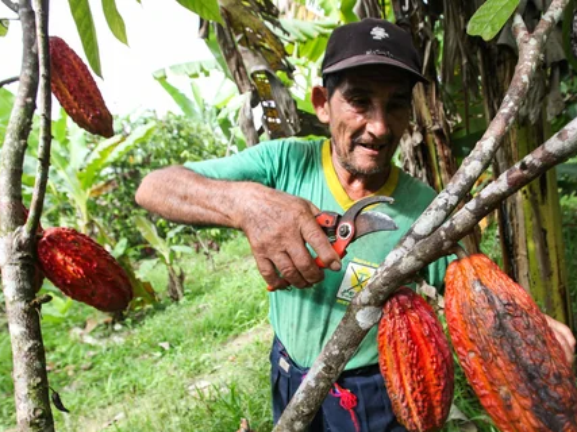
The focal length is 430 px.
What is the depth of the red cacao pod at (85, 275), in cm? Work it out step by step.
Edges: (39, 238), (129, 304)
Physical span ≈ 22.2 cm
Span in the image = √((129 − 39)² + (304 − 238)²) = 112 px
Distance = focal length × physical span / span in the image = 430 × 22.2 / 112 = 85.2 cm
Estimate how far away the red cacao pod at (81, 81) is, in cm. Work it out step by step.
Edges: (49, 36), (106, 138)
Physical span ≈ 27.5 cm
Span in the image = √((106 − 49)² + (138 − 36)²) = 117 px
Distance = focal length × physical span / span in the image = 430 × 27.5 / 117 = 101.1 cm
